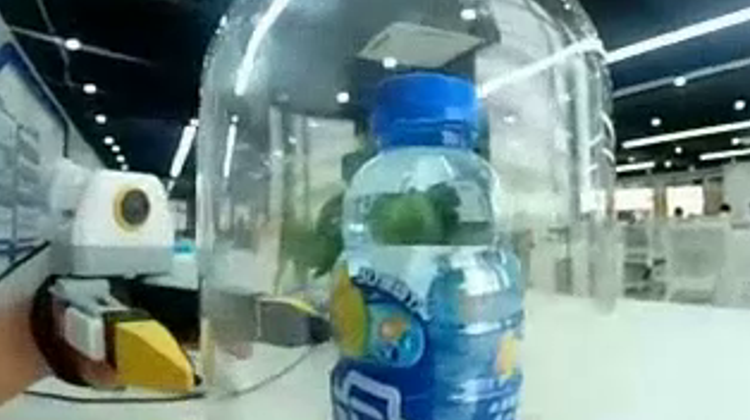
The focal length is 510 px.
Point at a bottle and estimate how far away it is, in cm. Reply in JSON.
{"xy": [428, 280], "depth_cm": 14.9}
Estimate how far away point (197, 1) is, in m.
3.553
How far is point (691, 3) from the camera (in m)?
3.225
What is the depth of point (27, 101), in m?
3.824
